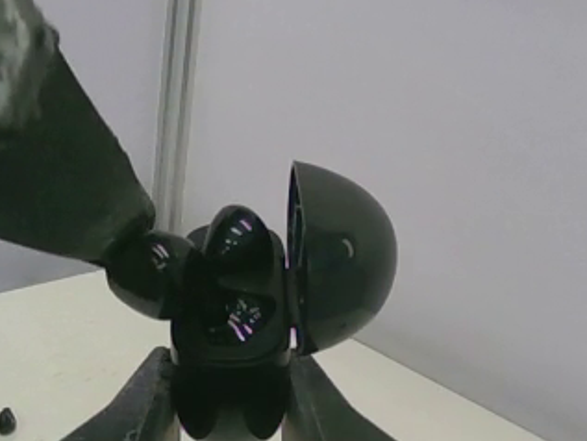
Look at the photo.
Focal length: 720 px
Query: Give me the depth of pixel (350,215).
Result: approximately 4.8 in
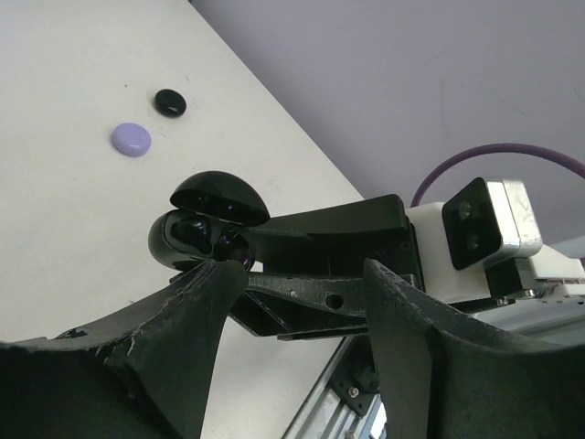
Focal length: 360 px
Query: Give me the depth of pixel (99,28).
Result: approximately 22.5 in
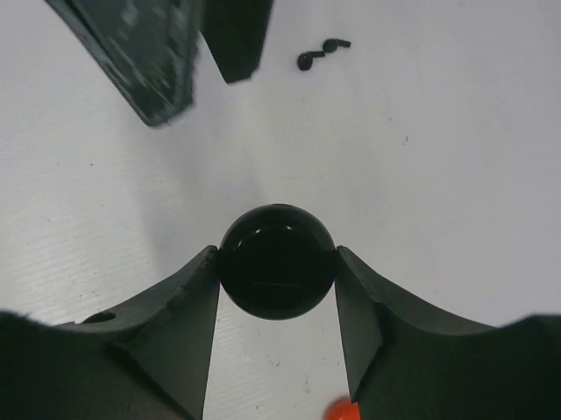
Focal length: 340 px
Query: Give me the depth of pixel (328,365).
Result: approximately 13.3 in
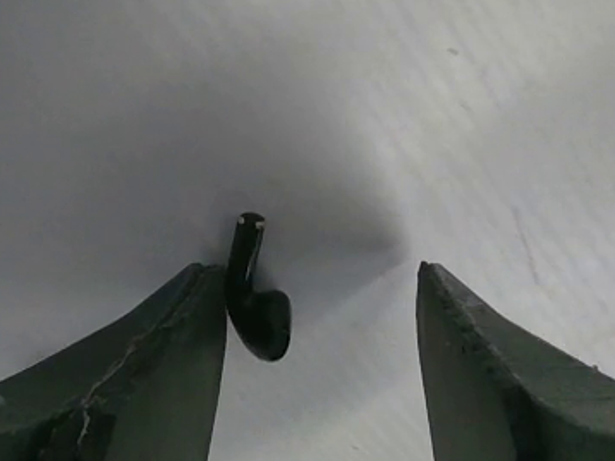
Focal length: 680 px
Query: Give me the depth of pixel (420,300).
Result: approximately 5.6 in
